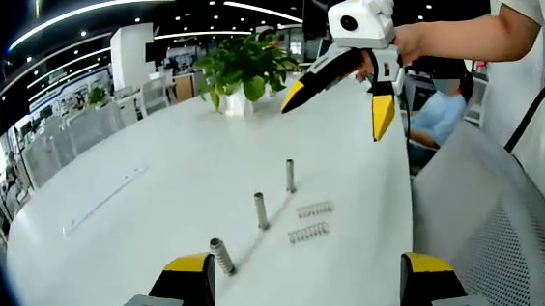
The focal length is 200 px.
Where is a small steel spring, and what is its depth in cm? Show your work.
Position in the image: (317, 230)
Edges: (288, 238), (328, 227)
Apparent size = sqrt((328 - 288)^2 + (238 - 227)^2) = 41 px
Actual size ≈ 5.6 cm
Depth = focal length * actual size / apparent size = 200 * 5.6 / 41 = 27.3 cm
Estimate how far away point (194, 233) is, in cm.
25.7
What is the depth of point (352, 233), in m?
0.267
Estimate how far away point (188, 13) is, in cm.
367.1
